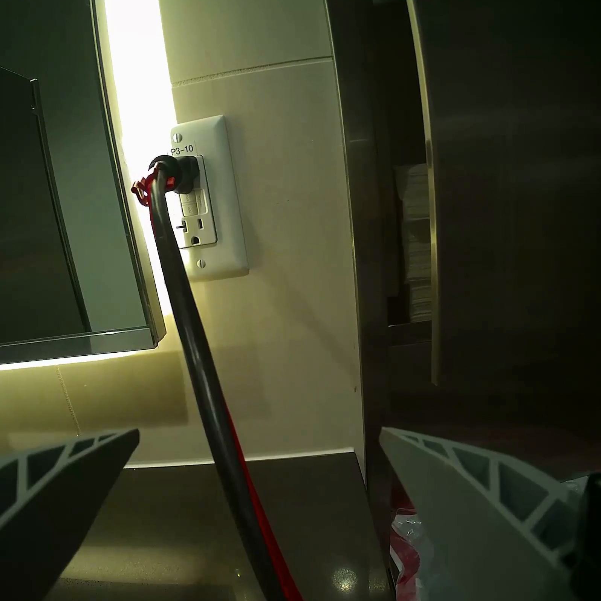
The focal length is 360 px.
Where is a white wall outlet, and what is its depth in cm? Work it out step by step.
Position in the image: (207, 220)
Edges: (190, 121), (215, 279)
Apparent size = sqrt((215 - 190)**2 + (279 - 121)**2) = 160 px
True size ~ 12.1 cm
Distance from the camera = focal length * true size / apparent size = 360 * 12.1 / 160 = 27.2 cm
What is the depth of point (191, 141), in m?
0.265
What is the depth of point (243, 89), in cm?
25.6
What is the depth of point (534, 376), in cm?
31.6
